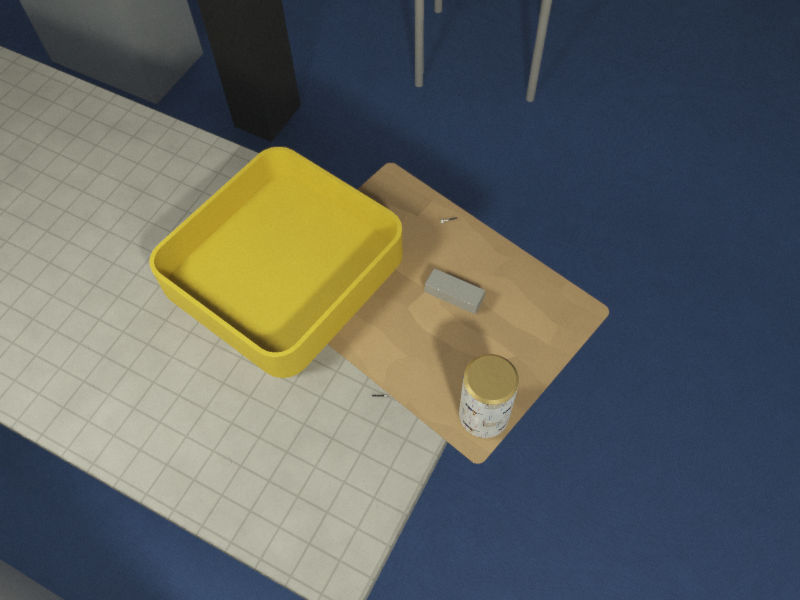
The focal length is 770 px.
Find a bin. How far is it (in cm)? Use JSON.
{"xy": [279, 259], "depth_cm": 114.6}
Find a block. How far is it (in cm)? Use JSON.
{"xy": [454, 291], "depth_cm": 108.8}
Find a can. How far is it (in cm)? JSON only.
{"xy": [488, 395], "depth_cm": 90.2}
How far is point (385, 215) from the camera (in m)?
1.116
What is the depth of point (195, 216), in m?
1.112
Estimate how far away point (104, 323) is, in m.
1.102
